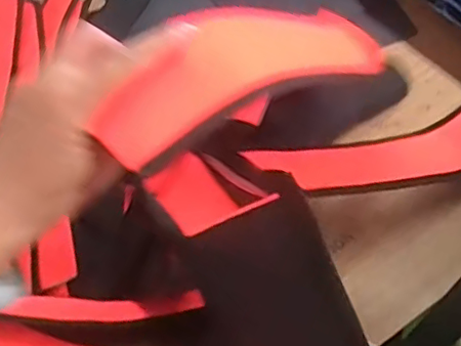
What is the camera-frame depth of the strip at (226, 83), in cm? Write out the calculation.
Edge pixels: (89, 132), (347, 19)
True size across the view ≈ 19.3 cm
Size in pixels = √((347 − 89)² + (132 − 19)²) = 282 px
Focal length ≈ 610 px
Depth = focal length × true size / size in pixels = 610 × 19.3 / 282 = 41.7 cm
